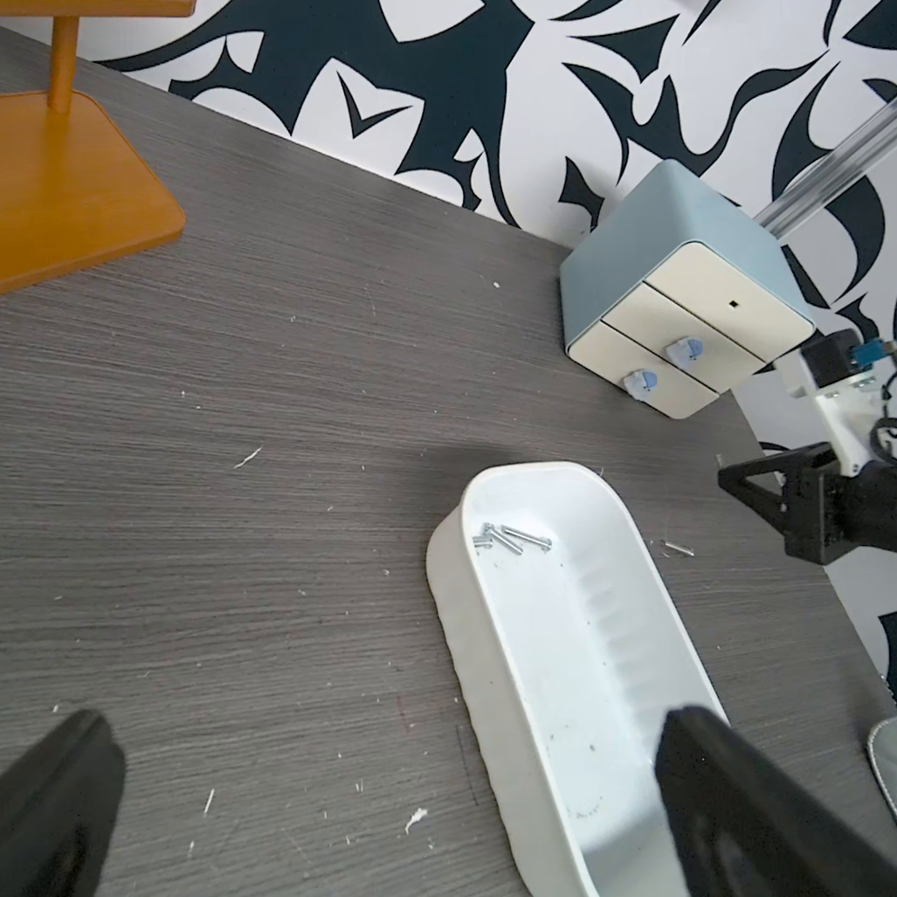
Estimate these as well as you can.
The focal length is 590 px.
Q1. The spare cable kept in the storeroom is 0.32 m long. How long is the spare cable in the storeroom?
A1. The spare cable is 0.32 m long.

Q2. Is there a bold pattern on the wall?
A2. Yes, the wall has a bold pattern.

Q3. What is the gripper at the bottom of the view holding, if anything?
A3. Nothing, its fingers are apart.

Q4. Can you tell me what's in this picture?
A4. A dark wood-grain surface holds a long white tray with a few screws in it, a small blue and cream drawer unit and an orange stand, with part of a black and white robot arm at the right and a black-and-white patterned wall behind.

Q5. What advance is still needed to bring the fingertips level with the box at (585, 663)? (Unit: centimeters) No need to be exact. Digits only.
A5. 24

